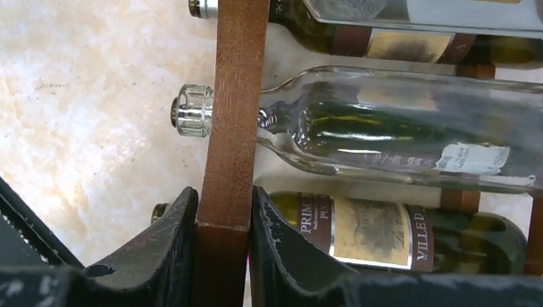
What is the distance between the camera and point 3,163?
345mm

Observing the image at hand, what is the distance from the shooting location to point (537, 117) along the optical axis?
0.727 feet

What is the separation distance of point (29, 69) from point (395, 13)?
0.322m

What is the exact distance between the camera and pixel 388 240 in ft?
0.971

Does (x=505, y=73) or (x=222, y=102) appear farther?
(x=505, y=73)

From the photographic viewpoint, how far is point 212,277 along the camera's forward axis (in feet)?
0.379

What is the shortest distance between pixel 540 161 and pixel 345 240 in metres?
0.132

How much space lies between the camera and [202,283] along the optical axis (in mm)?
115

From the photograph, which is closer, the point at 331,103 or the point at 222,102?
the point at 222,102

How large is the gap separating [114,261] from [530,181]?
8.94 inches

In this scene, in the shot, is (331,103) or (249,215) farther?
(331,103)

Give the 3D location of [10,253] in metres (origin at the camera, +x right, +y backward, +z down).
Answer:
(-0.251, -0.349, 0.097)

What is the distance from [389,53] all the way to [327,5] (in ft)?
0.380

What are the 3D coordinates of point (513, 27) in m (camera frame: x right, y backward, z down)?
(0.129, -0.215, -0.068)

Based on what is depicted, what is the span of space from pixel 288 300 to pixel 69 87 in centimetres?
35.4

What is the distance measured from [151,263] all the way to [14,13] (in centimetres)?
37.1

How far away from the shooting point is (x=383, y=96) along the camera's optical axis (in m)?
0.219

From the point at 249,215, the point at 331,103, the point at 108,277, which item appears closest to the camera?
the point at 108,277

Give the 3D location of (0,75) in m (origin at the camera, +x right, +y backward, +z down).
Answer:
(-0.257, -0.339, -0.074)

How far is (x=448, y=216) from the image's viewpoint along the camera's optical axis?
1.046 ft

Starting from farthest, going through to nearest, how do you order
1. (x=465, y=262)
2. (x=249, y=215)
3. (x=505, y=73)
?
(x=505, y=73)
(x=465, y=262)
(x=249, y=215)

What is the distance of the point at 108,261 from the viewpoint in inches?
3.10

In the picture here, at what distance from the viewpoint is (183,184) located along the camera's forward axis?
1.186 feet
